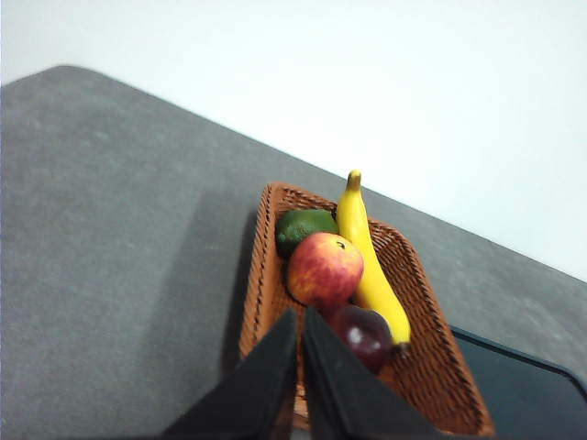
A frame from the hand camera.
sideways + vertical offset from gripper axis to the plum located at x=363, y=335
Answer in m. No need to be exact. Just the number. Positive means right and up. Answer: (0.05, -0.12)
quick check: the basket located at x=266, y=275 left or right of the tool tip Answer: left
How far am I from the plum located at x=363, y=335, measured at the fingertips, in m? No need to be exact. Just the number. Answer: 0.20
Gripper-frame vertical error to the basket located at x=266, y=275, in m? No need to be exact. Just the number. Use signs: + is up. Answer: -0.08
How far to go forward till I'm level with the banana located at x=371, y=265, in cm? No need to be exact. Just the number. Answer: 28
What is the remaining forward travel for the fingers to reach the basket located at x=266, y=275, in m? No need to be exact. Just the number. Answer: 0.19
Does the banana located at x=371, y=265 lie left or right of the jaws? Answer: right
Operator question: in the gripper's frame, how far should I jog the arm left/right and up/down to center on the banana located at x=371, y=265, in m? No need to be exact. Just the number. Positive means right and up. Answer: (0.07, -0.12)
